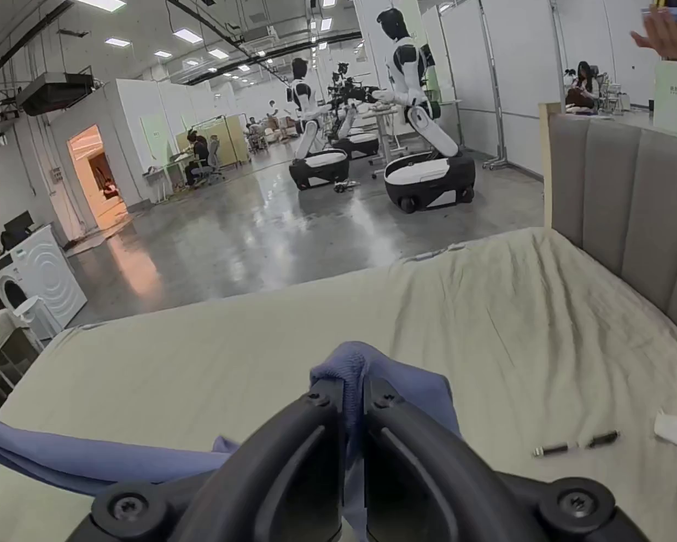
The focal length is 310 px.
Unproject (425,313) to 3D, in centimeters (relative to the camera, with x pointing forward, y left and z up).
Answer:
(66.3, -19.1, -9.4)

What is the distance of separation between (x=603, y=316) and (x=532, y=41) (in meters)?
2.357

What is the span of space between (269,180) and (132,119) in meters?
3.986

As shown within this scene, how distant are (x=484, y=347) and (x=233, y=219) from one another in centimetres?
342.9

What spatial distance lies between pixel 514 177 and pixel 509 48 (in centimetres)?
119.2

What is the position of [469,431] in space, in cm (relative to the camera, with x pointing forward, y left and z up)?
(40.3, -19.3, -24.5)

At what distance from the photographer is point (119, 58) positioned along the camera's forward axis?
5563 millimetres

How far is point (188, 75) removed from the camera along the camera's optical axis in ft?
20.685

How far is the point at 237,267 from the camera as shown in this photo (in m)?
2.309

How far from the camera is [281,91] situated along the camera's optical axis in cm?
655.3

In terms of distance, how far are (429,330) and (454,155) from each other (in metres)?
1.993

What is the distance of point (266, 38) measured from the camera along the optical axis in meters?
6.358

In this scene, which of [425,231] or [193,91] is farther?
[193,91]

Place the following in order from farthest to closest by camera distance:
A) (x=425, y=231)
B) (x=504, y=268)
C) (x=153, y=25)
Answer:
(x=153, y=25)
(x=425, y=231)
(x=504, y=268)

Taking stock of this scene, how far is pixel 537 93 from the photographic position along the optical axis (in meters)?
1.867

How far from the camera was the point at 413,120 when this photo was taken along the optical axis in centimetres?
208.8

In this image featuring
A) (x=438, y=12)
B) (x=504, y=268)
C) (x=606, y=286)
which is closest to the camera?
(x=606, y=286)

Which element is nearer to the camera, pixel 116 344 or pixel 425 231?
pixel 116 344

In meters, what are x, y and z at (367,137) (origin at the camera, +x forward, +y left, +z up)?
(4.486, -0.434, 2.051)

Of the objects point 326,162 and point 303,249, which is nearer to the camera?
point 303,249

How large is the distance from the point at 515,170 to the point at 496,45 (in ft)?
4.058

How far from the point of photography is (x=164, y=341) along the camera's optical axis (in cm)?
80.3

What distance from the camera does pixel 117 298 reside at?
2.367m
